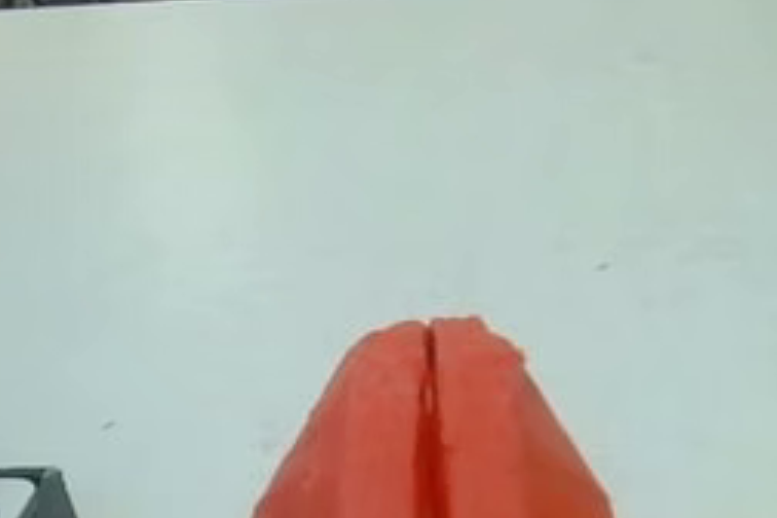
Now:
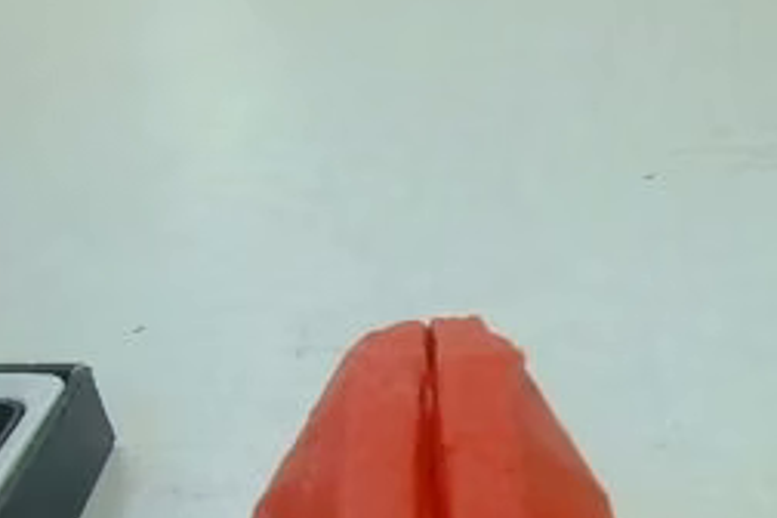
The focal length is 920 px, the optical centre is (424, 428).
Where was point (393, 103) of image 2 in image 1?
[359, 193]
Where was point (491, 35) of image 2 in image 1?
[453, 126]
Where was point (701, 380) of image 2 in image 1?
[655, 470]
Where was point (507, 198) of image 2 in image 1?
[468, 289]
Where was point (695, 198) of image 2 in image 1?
[648, 288]
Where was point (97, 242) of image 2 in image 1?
[69, 335]
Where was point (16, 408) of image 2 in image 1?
out of view
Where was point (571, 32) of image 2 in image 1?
[530, 122]
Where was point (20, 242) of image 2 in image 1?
out of view
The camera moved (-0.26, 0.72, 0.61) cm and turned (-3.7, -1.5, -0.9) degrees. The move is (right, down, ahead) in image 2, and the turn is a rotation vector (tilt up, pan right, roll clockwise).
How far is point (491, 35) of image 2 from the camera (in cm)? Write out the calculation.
In image 1: (453, 126)
Lens distortion: small
Without the rotation = (453, 126) rotated by (3.7, 1.5, 0.9) degrees = (483, 59)
Shift in y = 59 − 35 = 24 px
Pixels from centre = 59 − 428 = -369 px
Depth = (focal length × move down − pixels from centre × move ahead) ÷ shift = (920 × 0.72 − (-369) × 0.61) ÷ 24 = (662.4 − (-225.09)) ÷ 24 = 887.49 ÷ 24 = 37.0 cm
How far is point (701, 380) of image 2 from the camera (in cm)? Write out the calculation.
In image 1: (655, 470)
Lens distortion: small
Without the rotation = (655, 470) rotated by (3.7, 1.5, 0.9) degrees = (680, 414)
Shift in y = 414 − 380 = 34 px
Pixels from centre = 414 − 428 = -14 px
Depth = (focal length × move down − pixels from centre × move ahead) ÷ shift = (920 × 0.72 − (-14) × 0.61) ÷ 34 = (662.4 − (-8.54)) ÷ 34 = 670.94 ÷ 34 = 19.7 cm
